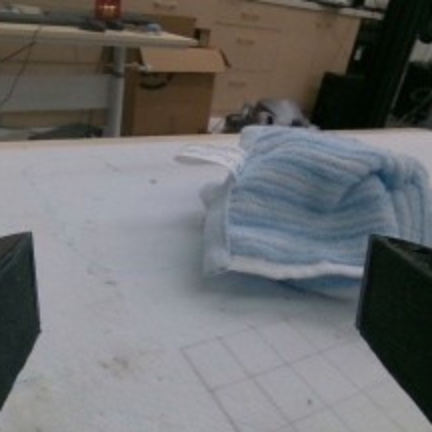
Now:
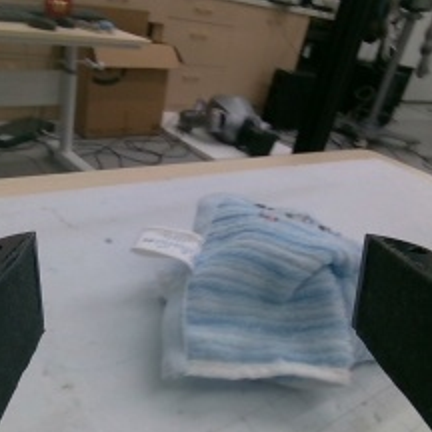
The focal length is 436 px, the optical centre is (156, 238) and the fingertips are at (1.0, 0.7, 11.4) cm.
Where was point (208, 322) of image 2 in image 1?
[251, 224]
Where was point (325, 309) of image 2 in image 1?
[373, 214]
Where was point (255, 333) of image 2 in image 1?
[299, 239]
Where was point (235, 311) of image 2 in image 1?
[278, 216]
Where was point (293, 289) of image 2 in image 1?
[339, 196]
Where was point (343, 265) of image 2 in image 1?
[392, 173]
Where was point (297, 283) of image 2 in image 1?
[343, 188]
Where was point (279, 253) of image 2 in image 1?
[324, 157]
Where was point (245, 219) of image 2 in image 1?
[289, 133]
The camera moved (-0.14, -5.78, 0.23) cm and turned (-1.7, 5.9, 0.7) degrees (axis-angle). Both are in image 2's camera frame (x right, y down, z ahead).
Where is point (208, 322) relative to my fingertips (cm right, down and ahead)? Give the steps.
In image 1: (251, 224)
Lens distortion: small
Without the rotation = (251, 224) rotated by (1.7, -5.9, -0.7) degrees = (205, 210)
Parallax in y = 210 − 322 = -112 px
Pixels from centre = 210 − 238 = -28 px
Depth = (focal length × move down − pixels from centre × move ahead) / parallax = (436 × (-5.78) − (-28) × 0.23) / (-112) = (-2520.08 − (-6.44)) / (-112) = -2513.64 / (-112) = 22.4 cm
Right of the camera = (x − centre x) × depth / focal length = (208 − 156) × 22.4 / 436 = 2.7 cm
Down from the camera = (y − centre y) × depth / focal length = (322 − 238) × 22.4 / 436 = 4.3 cm
Offset = (right, down, depth) − fingertips = (2.7, 4.3, 22.4) − (1.0, 0.7, 11.4) = (1.7, 3.6, 11.0) cm
Would closing now pinch that exact spot? no
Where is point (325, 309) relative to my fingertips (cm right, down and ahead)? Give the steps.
In image 1: (373, 214)
Lens distortion: small
Without the rotation = (373, 214) rotated by (1.7, -5.9, -0.7) degrees = (320, 200)
Parallax in y = 200 − 309 = -109 px
Pixels from centre = 200 − 238 = -38 px
Depth = (focal length × move down − pixels from centre × move ahead) / parallax = (436 × (-5.78) − (-38) × 0.23) / (-109) = (-2520.08 − (-8.74)) / (-109) = -2511.34 / (-109) = 23.0 cm
Right of the camera = (x − centre x) × depth / focal length = (325 − 156) × 23.0 / 436 = 8.9 cm
Down from the camera = (y − centre y) × depth / focal length = (309 − 238) × 23.0 / 436 = 3.7 cm
Offset = (right, down, depth) − fingertips = (8.9, 3.7, 23.0) − (1.0, 0.7, 11.4) = (7.9, 3.0, 11.6) cm
Would closing now pinch that exact spot? no
